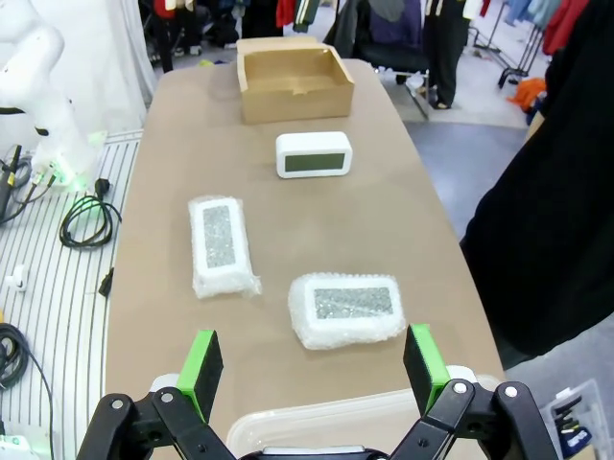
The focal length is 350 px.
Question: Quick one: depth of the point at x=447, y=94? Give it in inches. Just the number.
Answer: 88.7

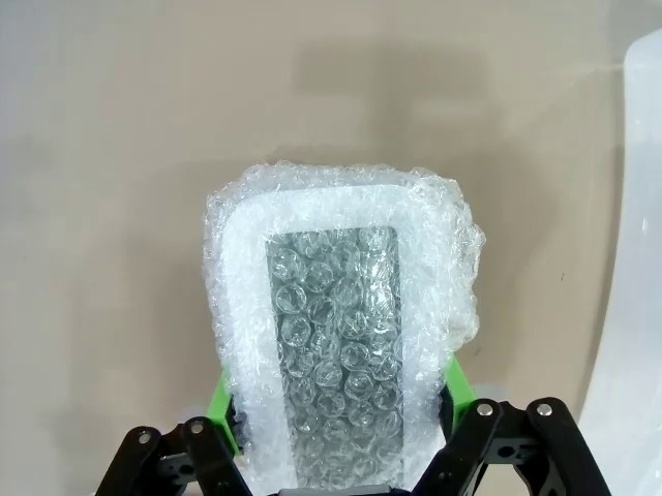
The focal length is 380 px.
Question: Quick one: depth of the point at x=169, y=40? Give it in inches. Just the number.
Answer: 5.3

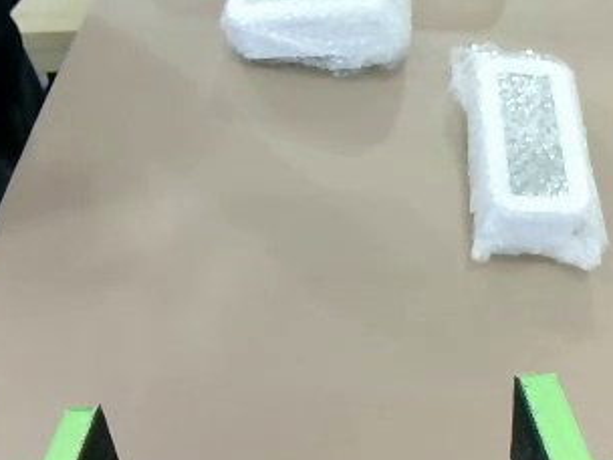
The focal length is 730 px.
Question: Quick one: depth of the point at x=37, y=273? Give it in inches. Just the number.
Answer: 20.8

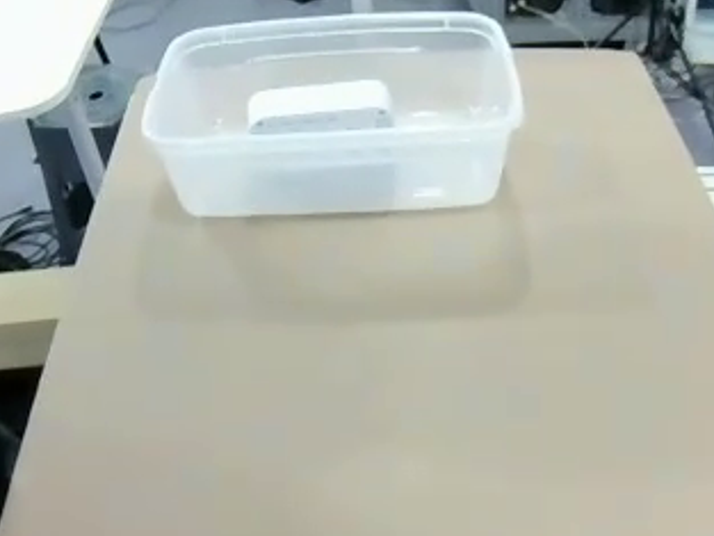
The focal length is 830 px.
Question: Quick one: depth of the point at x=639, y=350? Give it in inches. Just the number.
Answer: 24.5

